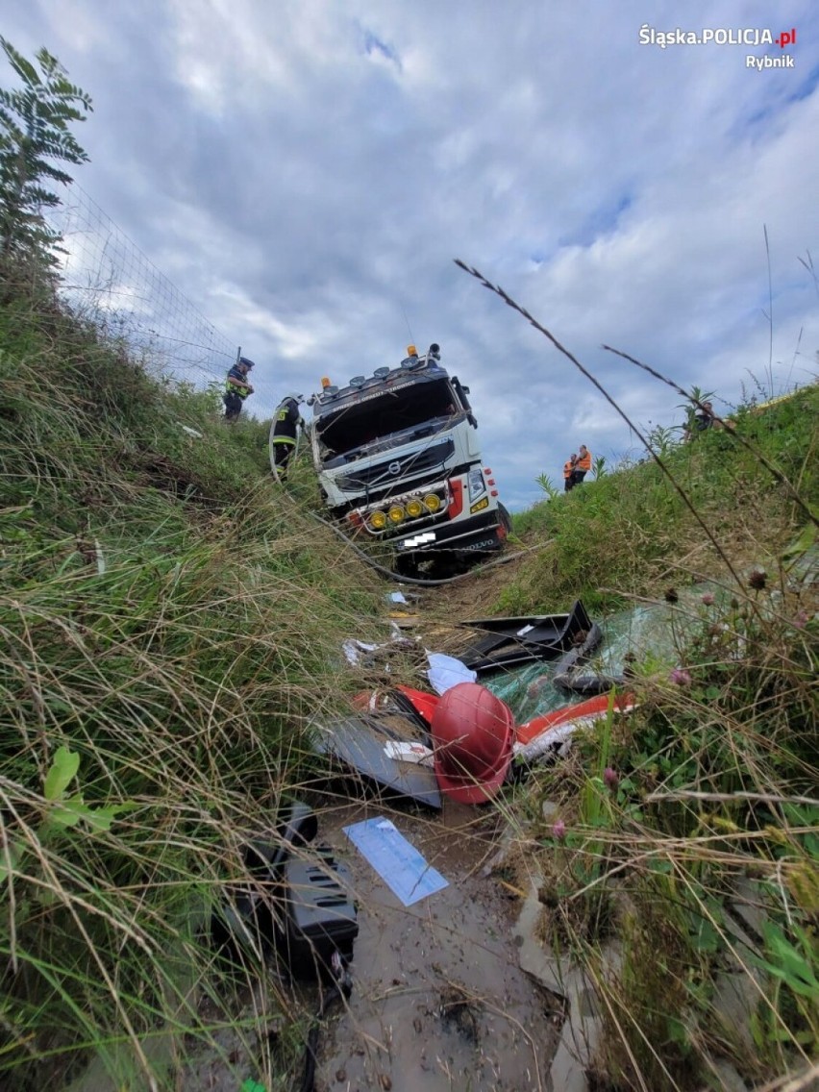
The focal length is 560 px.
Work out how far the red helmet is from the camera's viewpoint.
About 139.7 cm.
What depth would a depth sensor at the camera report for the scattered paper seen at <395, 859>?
About 121.8 cm.
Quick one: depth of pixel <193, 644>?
About 112.0 cm.
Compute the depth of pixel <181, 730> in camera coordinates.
About 103.2 cm.
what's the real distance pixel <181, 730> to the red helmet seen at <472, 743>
About 69.6 cm.
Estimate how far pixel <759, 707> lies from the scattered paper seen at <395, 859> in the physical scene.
About 79.7 cm.
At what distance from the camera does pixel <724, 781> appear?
About 100.3 cm.
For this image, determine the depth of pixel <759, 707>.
About 104.2 cm.
